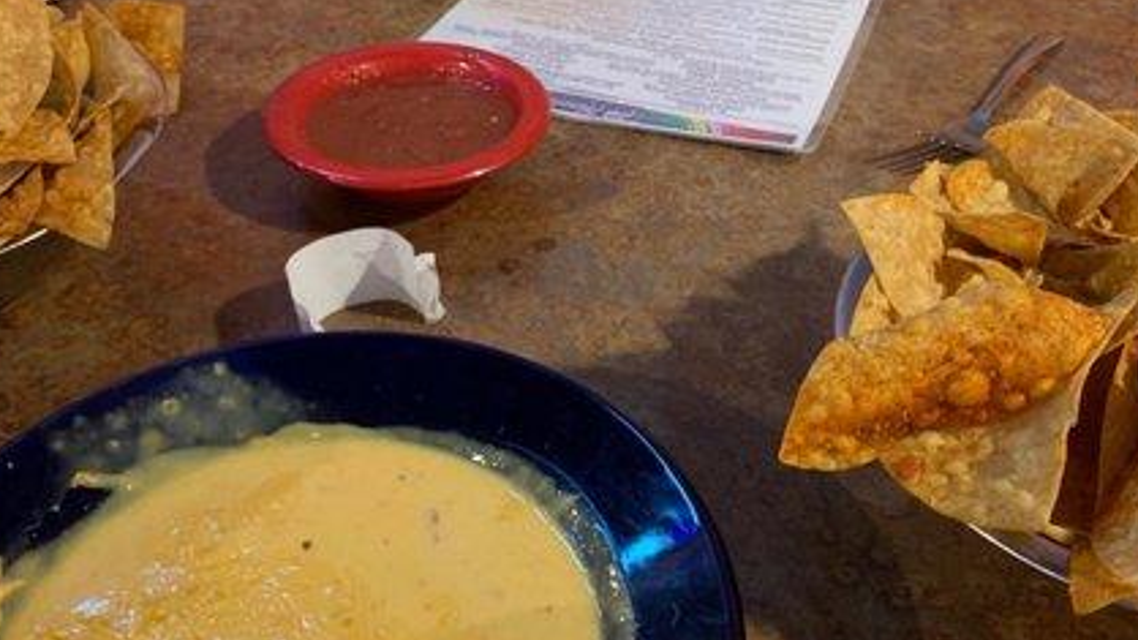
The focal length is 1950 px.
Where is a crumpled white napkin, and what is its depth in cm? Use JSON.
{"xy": [360, 276], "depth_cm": 74.7}
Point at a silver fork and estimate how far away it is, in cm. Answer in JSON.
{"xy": [976, 115], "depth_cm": 83.6}
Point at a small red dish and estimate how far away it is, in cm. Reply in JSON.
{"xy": [393, 74], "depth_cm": 83.3}
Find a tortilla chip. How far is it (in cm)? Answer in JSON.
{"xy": [937, 371], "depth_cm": 58.4}
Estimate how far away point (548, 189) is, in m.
0.818
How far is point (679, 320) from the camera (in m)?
0.750
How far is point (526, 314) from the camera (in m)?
0.755
